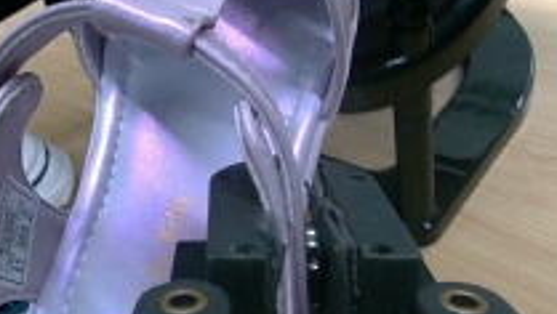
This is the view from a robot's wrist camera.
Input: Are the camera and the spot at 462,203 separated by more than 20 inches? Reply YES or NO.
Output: NO
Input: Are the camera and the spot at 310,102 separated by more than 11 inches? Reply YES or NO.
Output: NO
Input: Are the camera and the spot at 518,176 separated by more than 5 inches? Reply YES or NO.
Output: YES
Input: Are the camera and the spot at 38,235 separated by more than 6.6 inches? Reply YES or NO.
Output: NO
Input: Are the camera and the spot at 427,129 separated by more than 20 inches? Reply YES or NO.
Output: NO
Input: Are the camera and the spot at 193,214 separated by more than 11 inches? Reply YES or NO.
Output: NO
